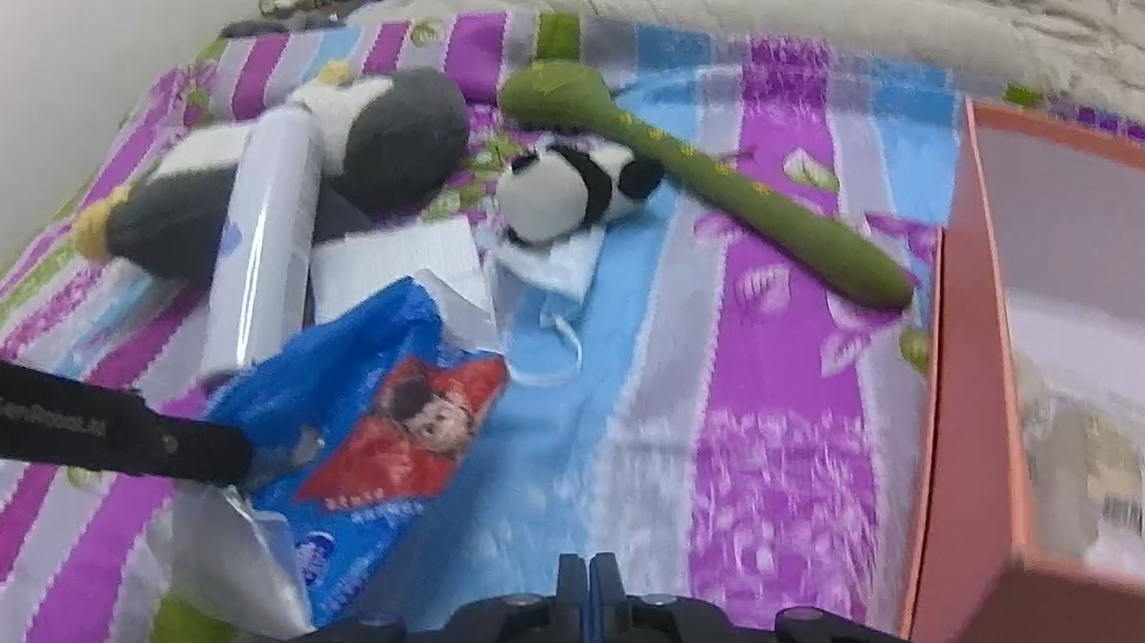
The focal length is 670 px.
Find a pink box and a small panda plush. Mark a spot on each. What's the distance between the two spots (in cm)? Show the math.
Pink box: pixel (1127, 267), depth: about 29.0 cm
Small panda plush: pixel (556, 190), depth: about 40.5 cm
Difference across the image: about 34.8 cm
Depth difference = 40.5 - 29.0 = 11.5 cm
Straight-line distance = sqrt(difference across the image^2 + depth difference^2) = sqrt(34.8^2 + 11.5^2) = 36.7 cm
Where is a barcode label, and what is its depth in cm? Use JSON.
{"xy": [1122, 513], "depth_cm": 21.8}
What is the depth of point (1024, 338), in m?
0.313
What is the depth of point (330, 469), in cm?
21.9
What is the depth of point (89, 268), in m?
0.537
